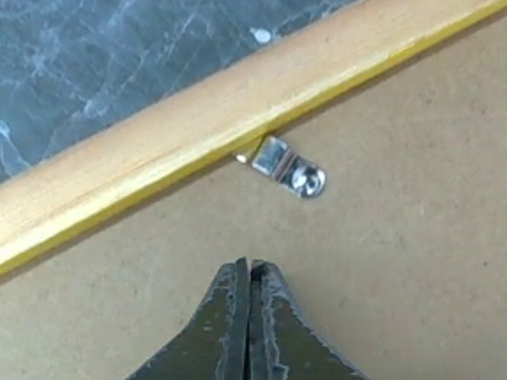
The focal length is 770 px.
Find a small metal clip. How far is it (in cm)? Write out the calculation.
Pixel: (274, 159)
Endpoints: (258, 149), (323, 188)
Size in pixels = sqrt((323 - 258)^2 + (188 - 149)^2) = 76 px
Physical size: about 1.6 cm
Distance from the camera = focal length * physical size / size in pixels = 770 * 1.6 / 76 = 16.2 cm
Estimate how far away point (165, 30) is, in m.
0.182
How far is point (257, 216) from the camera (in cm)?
16.1
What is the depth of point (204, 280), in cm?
15.7
